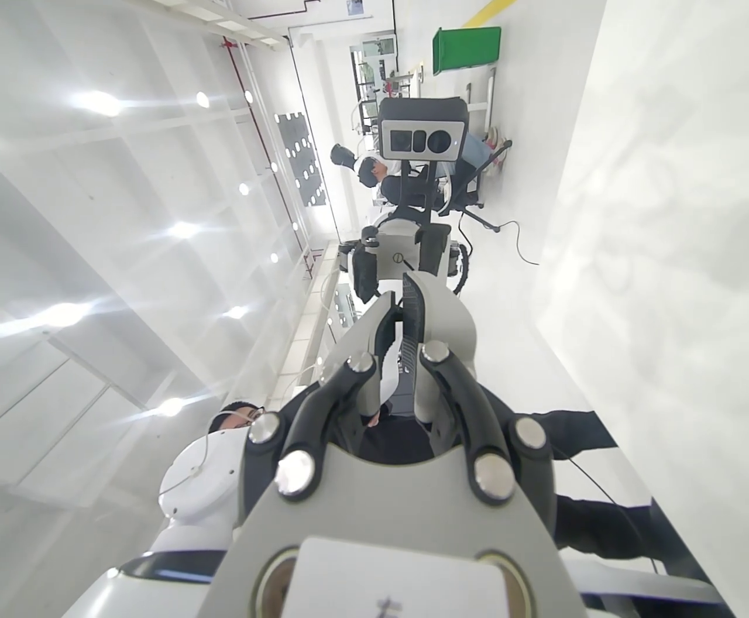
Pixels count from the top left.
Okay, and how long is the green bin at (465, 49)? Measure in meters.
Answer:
Around 0.49 m.
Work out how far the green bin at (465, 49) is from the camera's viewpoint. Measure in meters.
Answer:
Around 1.91 m.
